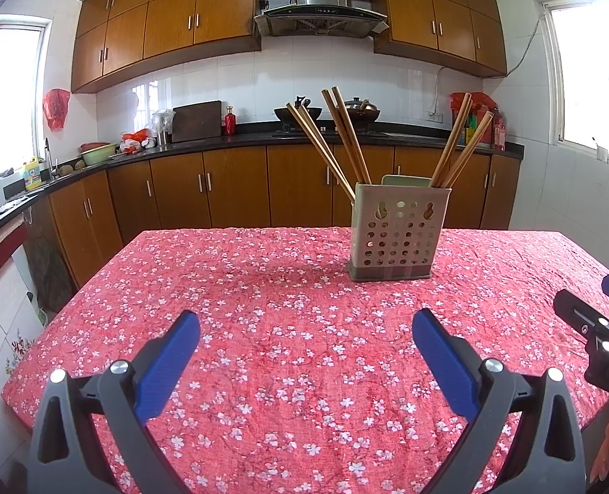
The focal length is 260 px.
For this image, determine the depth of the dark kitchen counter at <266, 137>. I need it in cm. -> approximately 143.2 cm
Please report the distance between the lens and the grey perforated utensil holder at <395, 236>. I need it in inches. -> approximately 13.3 in
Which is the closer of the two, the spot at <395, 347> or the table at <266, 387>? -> the table at <266, 387>
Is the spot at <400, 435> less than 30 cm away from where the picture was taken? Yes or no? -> yes
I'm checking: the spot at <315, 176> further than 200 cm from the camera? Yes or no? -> no
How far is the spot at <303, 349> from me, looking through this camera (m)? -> approximately 0.259 m
